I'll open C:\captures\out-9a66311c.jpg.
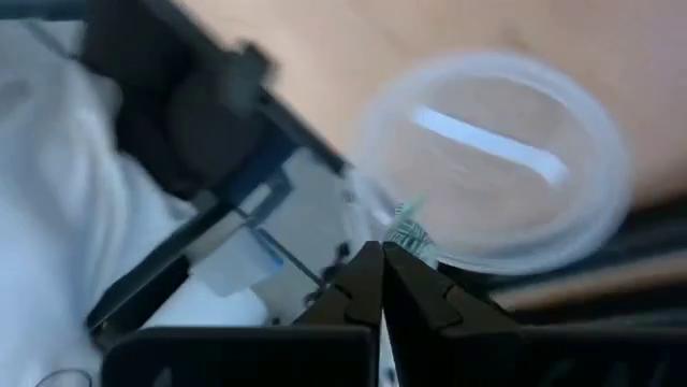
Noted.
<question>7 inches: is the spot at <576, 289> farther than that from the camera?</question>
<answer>Yes</answer>
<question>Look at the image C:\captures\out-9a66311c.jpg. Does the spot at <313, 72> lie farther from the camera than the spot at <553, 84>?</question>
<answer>Yes</answer>
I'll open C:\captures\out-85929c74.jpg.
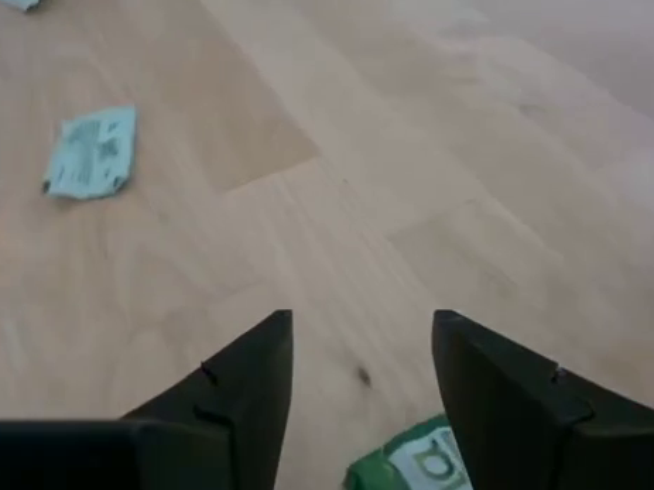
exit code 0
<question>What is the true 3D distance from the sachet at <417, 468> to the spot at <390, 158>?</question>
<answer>Roughly 5.0 inches</answer>
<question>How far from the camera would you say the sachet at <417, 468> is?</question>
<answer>Roughly 4.8 inches</answer>
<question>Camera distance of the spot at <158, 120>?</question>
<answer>Roughly 8.6 inches</answer>
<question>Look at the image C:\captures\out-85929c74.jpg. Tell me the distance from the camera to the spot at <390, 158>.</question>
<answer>Roughly 7.9 inches</answer>
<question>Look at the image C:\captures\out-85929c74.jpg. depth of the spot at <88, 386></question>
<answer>Roughly 5.4 inches</answer>
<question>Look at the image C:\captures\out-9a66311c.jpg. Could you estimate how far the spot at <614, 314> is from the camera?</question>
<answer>Roughly 8.3 inches</answer>
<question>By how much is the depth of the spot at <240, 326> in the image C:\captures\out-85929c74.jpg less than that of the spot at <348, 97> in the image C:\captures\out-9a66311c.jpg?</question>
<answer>2.9 inches</answer>
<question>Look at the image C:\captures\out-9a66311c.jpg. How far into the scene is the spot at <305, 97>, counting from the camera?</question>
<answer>Roughly 9.4 inches</answer>
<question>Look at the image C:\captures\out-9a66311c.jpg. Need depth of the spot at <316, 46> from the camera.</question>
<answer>Roughly 8.2 inches</answer>
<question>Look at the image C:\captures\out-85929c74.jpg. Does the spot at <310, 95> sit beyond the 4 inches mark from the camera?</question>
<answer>Yes</answer>
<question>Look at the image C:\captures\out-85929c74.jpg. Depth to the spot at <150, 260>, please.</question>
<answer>Roughly 6.6 inches</answer>
